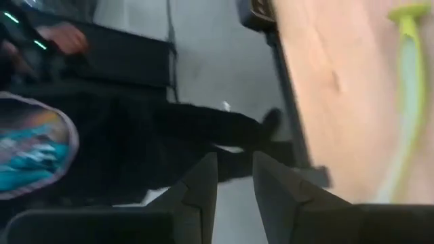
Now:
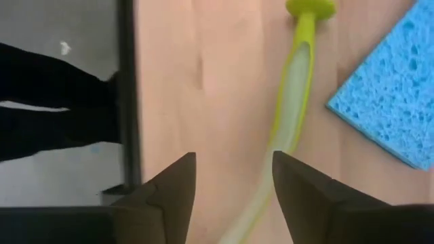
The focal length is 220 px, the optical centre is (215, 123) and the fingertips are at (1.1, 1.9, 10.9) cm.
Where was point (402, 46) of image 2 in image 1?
out of view
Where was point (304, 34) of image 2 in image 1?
[405, 30]
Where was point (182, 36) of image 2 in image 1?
[318, 66]
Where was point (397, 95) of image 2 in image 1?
out of view
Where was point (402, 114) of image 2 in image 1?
out of view
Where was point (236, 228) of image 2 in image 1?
[388, 178]
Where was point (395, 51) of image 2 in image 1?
out of view
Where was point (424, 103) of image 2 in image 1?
out of view
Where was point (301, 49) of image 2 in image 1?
[405, 41]
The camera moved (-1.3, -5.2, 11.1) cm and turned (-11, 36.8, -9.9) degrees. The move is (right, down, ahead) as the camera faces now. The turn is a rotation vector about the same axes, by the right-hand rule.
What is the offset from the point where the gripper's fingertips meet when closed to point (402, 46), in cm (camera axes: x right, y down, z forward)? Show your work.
Match in image 1: out of view, so can't triangulate
Depth by eye ≈ 11.9 cm
Right of the camera ≈ 10.3 cm
Down from the camera ≈ -4.2 cm
From the fingertips = (right, down, depth) - fingertips = (10.3, -4.2, 11.9) - (1.1, 1.9, 10.9) = (9.2, -6.1, 1.0) cm
Between the fingers? no
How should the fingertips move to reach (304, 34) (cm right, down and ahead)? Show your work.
Match in image 1: (405, 30)
Lens distortion: small
Corrected for the turn = (405, 30) rotated by (11, -36.8, 9.9) degrees = (249, 26)
Shift in x = 249 - 304 = -55 px
Pixels from centre = 249 - 215 = 34 px
Depth = (focal length * move right - pixels from centre * move ahead) / shift = (220 * (-1.3) - 34 * 11.1) / (-55) = (-286 - 377.4) / (-55) = -663.4 / (-55) = 12.1 cm
Right of the camera = (x - centre x) * depth / focal length = (304 - 215) * 12.1 / 220 = 4.9 cm
Down from the camera = (y - centre y) * depth / focal length = (34 - 123) * 12.1 / 220 = -4.9 cm
From the fingertips = (right, down, depth) - fingertips = (4.9, -4.9, 12.1) - (1.1, 1.9, 10.9) = (3.8, -6.8, 1.2) cm
Between the fingers? no
